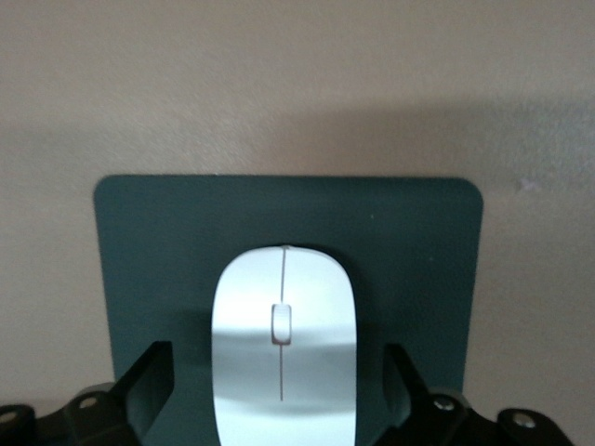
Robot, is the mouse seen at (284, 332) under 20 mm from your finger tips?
Nope.
